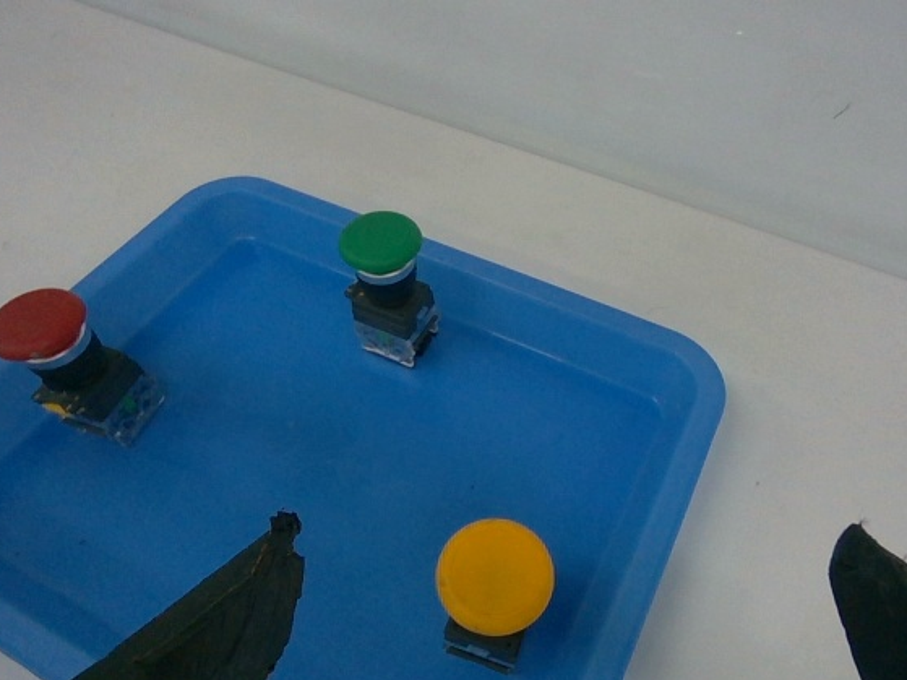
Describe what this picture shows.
A blue tray on a white surface holds three push-button-like parts with red, green and yellow caps, with dark gripper fingers at the bottom and right edges.

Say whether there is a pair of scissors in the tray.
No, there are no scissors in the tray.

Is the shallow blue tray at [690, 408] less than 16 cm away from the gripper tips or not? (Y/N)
N.

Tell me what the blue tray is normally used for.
Holding or carrying items

